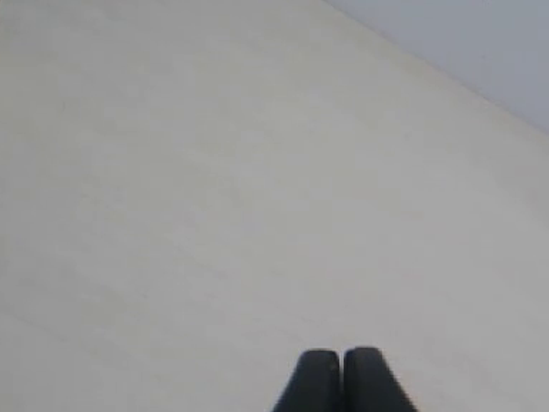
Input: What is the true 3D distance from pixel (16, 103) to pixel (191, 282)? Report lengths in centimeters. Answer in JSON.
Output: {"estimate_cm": 13.1}
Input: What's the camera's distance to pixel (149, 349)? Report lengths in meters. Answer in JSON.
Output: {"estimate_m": 0.304}
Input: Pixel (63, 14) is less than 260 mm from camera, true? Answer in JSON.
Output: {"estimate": false}
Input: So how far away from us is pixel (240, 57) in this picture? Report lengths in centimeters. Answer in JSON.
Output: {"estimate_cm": 49.9}
